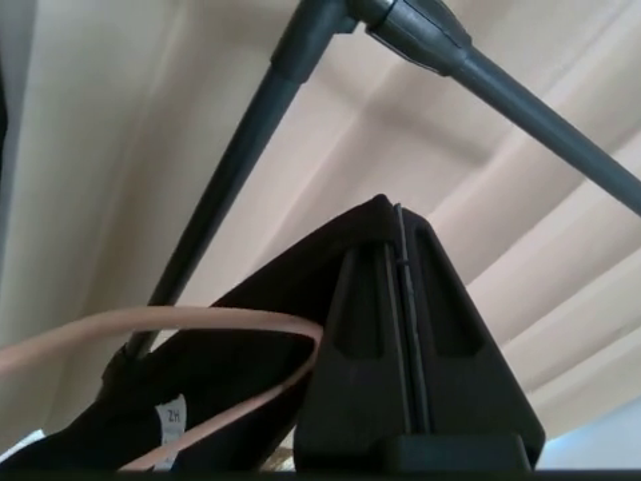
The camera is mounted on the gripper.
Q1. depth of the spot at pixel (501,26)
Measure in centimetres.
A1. around 42.9 cm

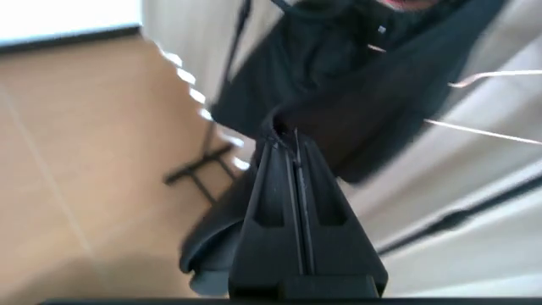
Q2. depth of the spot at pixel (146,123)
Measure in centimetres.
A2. around 142.2 cm

